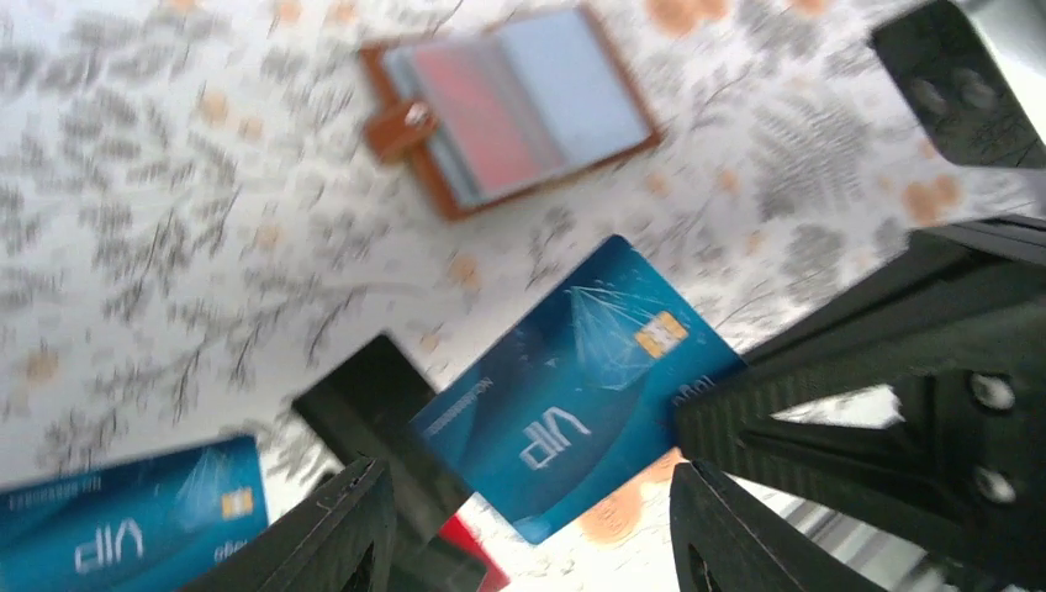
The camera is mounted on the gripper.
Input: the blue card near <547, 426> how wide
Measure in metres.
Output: 0.052
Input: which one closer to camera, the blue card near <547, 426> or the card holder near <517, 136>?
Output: blue card
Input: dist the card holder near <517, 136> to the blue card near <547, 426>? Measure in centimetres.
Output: 18.5
